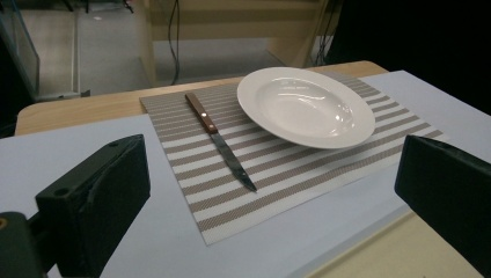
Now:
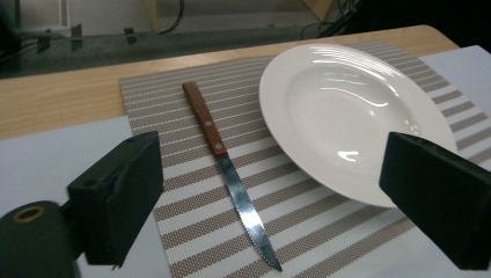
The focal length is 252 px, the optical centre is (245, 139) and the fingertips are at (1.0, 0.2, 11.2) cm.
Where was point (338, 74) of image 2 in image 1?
[292, 85]
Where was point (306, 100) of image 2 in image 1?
[271, 101]
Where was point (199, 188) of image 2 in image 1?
[200, 150]
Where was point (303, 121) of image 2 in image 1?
[270, 112]
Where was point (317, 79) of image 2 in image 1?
[277, 89]
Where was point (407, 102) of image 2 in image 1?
[341, 98]
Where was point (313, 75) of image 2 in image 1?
[274, 87]
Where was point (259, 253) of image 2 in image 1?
[242, 183]
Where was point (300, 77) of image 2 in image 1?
[265, 87]
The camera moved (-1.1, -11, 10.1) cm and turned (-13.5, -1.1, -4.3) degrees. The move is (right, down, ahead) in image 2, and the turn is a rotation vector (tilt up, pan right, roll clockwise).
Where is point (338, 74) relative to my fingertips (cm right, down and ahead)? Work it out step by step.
Match in image 1: (292, 85)
Lens distortion: small
Corrected for the turn = (292, 85) rotated by (13.5, 1.1, 4.3) degrees = (308, 22)
Disparity in y = 22 − 74 = -52 px
Pixels from centre = 22 − 139 = -117 px
Depth = (focal length × move down − pixels from centre × move ahead) / disparity = (252 × (-11) − (-117) × 10.1) / (-52) = (-2772 − (-1181.7)) / (-52) = -1590.3 / (-52) = 30.6 cm
Right of the camera = (x − centre x) × depth / focal length = (338 − 245) × 30.6 / 252 = 11.3 cm
Down from the camera = (y − centre y) × depth / focal length = (74 − 139) × 30.6 / 252 = -7.9 cm
From the fingertips = (right, down, depth) − fingertips = (11.3, -7.9, 30.6) − (1.0, 0.2, 11.2) = (10.3, -8.1, 19.4) cm
Between the fingers? no
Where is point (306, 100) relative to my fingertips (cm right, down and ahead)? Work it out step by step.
Match in image 1: (271, 101)
Lens distortion: small
Corrected for the turn = (271, 101) rotated by (13.5, 1.1, 4.3) degrees = (283, 39)
Disparity in y = 39 − 100 = -61 px
Pixels from centre = 39 − 139 = -100 px
Depth = (focal length × move down − pixels from centre × move ahead) / disparity = (252 × (-11) − (-100) × 10.1) / (-61) = (-2772 − (-1010)) / (-61) = -1762 / (-61) = 28.9 cm
Right of the camera = (x − centre x) × depth / focal length = (306 − 245) × 28.9 / 252 = 7.0 cm
Down from the camera = (y − centre y) × depth / focal length = (100 − 139) × 28.9 / 252 = -4.5 cm
From the fingertips = (right, down, depth) − fingertips = (7.0, -4.5, 28.9) − (1.0, 0.2, 11.2) = (6.0, -4.7, 17.7) cm
Between the fingers? no
